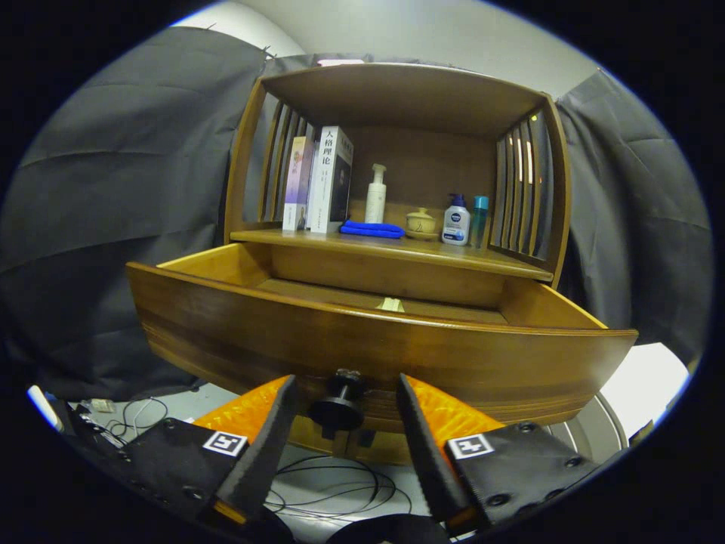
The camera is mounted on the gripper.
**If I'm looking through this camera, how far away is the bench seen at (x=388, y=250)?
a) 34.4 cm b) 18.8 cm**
a)

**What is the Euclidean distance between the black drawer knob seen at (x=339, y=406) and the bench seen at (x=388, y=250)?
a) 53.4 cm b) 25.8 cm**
b)

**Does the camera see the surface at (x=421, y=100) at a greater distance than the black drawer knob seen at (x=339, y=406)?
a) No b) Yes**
b)

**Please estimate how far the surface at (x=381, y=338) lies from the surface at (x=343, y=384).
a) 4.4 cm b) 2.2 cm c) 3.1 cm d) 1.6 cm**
a)

